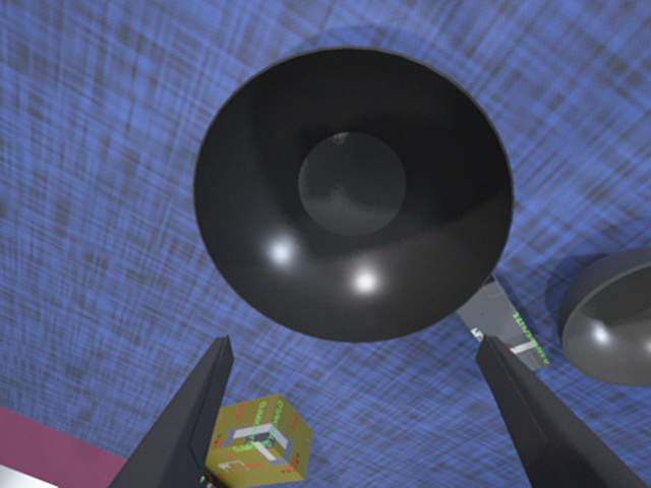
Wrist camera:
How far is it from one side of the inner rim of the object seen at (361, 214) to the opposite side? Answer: About 161 mm
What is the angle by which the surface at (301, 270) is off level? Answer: About 51 deg
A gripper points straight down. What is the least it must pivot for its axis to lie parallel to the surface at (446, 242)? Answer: About 36 deg
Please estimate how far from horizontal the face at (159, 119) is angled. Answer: About 0 deg
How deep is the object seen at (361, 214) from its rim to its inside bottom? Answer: About 67 mm
